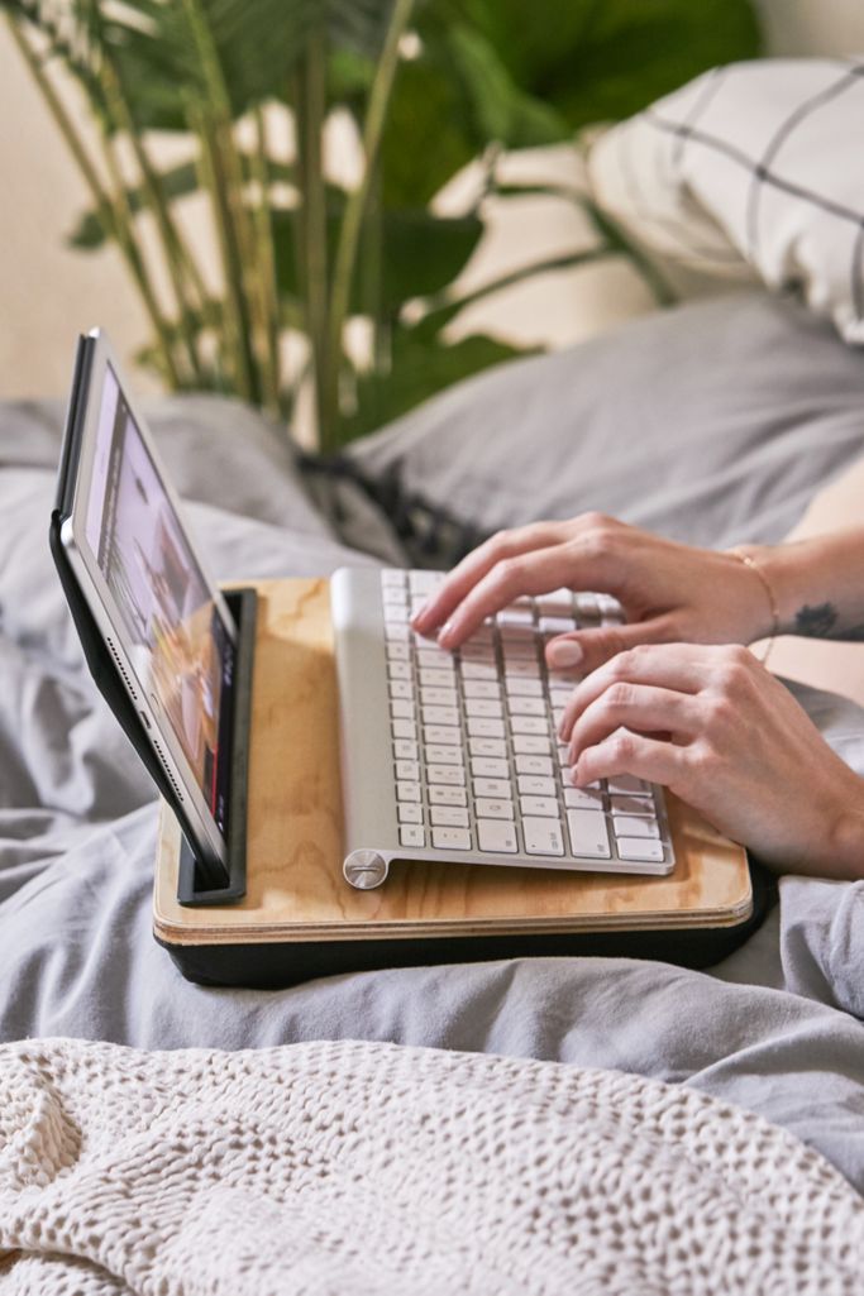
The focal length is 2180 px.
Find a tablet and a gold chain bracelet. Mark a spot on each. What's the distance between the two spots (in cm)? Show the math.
Tablet: pixel (149, 602), depth ~ 93.4 cm
Gold chain bracelet: pixel (768, 593), depth ~ 108.9 cm
Offset across the image ~ 28.9 cm
Depth offset = 108.9 - 93.4 = 15.5 cm
Distance = sqrt(offset across the image**2 + depth offset**2) = sqrt(28.9**2 + 15.5**2) = 32.8 cm
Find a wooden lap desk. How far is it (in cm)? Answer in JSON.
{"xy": [413, 895], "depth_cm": 92.3}
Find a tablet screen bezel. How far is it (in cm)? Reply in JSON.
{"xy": [108, 602], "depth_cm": 85.1}
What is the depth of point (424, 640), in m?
1.071
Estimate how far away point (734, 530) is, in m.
1.352
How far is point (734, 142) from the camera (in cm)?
146.3
